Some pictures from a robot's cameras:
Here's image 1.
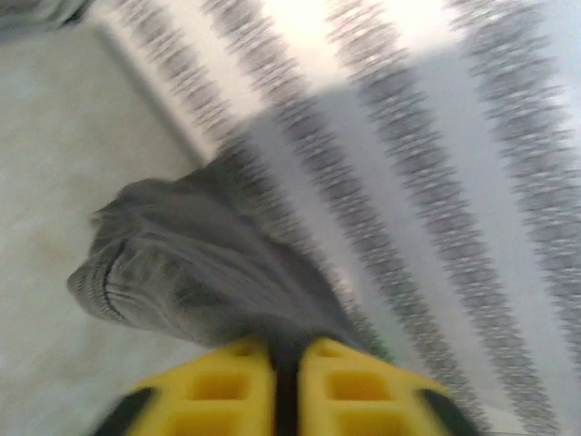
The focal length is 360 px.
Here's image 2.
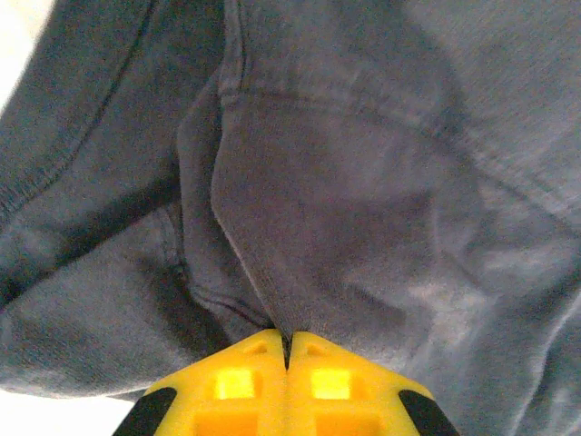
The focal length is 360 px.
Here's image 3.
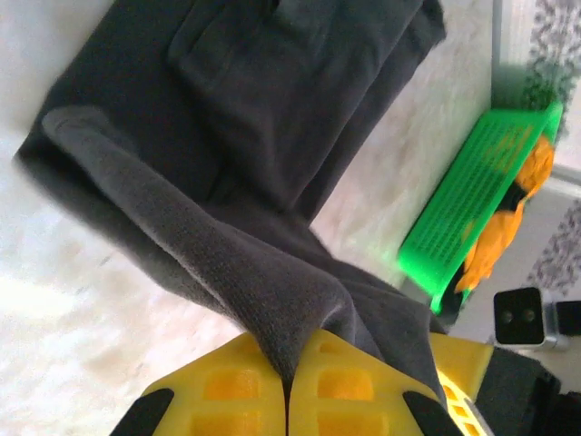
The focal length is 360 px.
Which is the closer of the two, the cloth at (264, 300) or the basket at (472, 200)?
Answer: The cloth.
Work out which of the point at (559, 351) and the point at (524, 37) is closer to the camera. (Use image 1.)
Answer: The point at (524, 37).
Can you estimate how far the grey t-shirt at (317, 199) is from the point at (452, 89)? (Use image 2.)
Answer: Approximately 5.9 cm.
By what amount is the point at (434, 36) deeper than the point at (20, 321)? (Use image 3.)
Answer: Approximately 11.8 cm.
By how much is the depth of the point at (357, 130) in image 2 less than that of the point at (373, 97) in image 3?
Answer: 18.6 cm.
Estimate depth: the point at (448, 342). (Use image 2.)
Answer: Approximately 14.8 cm.
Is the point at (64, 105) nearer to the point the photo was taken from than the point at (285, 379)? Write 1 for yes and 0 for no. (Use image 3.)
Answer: 0
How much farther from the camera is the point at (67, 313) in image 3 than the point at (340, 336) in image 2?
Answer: 9.9 cm.
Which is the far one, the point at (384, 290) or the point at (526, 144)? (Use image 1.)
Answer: The point at (384, 290).
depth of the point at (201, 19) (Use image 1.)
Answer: Approximately 49.7 cm.
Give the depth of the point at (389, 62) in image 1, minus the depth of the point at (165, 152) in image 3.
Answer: 24.5 cm.
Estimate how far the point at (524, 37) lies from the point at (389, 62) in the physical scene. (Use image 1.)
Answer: Approximately 14.7 cm.
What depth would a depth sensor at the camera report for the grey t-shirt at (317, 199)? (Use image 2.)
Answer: Approximately 11.9 cm.
